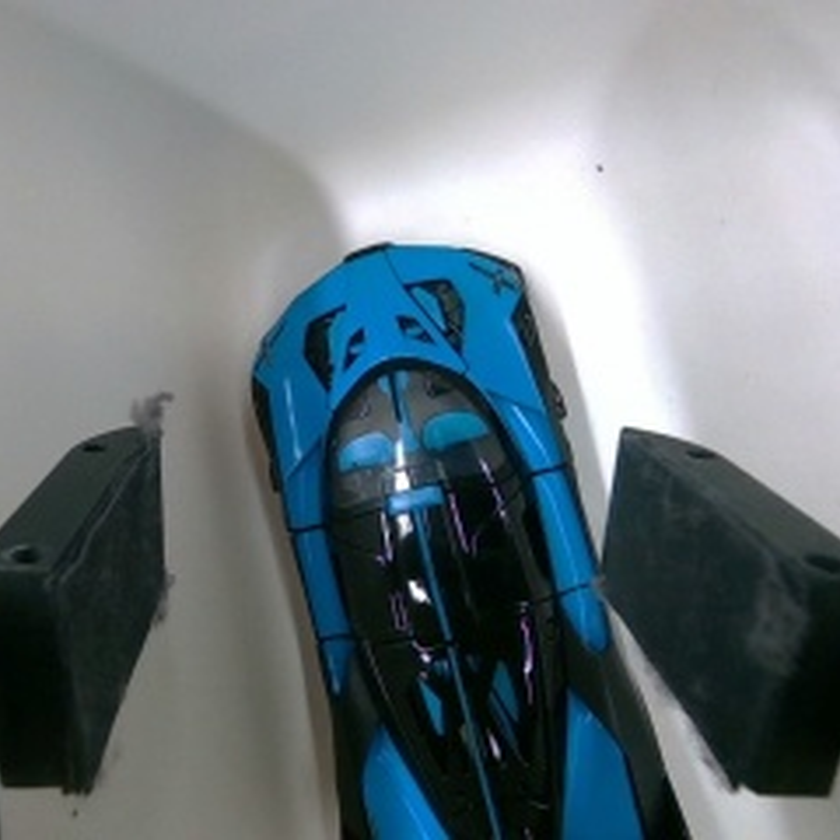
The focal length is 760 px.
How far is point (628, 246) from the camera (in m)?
0.188
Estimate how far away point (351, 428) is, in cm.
16.9
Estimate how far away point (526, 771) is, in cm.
14.6
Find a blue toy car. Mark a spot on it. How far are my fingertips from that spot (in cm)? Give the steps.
Where the fingertips would meet: pixel (370, 464), depth ≈ 11.2 cm
Blue toy car: pixel (488, 715), depth ≈ 15.0 cm
Ahead = object depth − fingertip depth = 15.0 − 11.2 = 3.8 cm
Right of the fingertips ≈ 2.6 cm
Down from the fingertips ≈ 5.2 cm
Total distance = √(ahead² + right² + down²) = √(3.8² + 2.6² + 5.2²) = 6.9 cm
